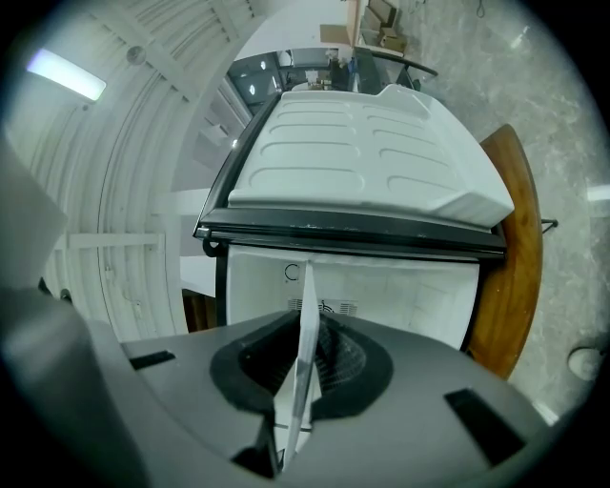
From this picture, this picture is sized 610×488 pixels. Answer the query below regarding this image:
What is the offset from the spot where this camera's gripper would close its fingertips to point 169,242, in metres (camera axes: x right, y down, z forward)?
(-1.487, -0.051, 1.168)

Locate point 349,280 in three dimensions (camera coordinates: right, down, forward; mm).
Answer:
(130, 108, 388)

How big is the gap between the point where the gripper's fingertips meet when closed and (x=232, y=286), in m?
0.146

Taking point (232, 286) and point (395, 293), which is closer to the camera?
point (232, 286)

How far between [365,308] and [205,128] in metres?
6.540

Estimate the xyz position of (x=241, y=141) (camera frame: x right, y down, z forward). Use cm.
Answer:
(-10.5, -17.3, 20.7)

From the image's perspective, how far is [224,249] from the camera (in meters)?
0.203

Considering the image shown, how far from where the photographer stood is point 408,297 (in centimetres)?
36.7

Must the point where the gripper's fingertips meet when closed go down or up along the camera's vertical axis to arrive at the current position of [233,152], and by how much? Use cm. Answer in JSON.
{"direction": "up", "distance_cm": 20.0}

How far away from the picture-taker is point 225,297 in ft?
0.657

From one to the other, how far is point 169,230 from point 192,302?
1.070 metres

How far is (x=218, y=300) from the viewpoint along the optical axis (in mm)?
200

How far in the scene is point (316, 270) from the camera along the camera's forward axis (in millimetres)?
398

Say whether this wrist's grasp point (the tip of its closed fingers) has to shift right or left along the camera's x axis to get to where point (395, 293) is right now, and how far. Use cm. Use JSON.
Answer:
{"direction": "right", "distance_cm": 27.8}

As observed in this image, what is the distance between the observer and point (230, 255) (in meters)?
0.204

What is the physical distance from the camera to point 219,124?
4.151 metres

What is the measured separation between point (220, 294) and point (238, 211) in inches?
5.24

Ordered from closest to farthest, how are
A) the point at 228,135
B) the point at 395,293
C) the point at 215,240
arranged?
the point at 215,240 → the point at 395,293 → the point at 228,135

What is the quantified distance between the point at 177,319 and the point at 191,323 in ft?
1.329

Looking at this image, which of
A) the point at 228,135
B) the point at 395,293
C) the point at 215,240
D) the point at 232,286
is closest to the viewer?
the point at 215,240

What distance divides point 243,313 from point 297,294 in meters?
0.194

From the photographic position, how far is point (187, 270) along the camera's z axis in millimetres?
1545

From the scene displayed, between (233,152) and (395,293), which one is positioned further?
(395,293)

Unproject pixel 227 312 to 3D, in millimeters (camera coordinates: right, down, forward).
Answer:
(-119, 110, 199)

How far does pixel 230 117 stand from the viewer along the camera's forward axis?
14.953 ft

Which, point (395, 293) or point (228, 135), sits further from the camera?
point (228, 135)

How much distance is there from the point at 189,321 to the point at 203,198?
182.1 cm
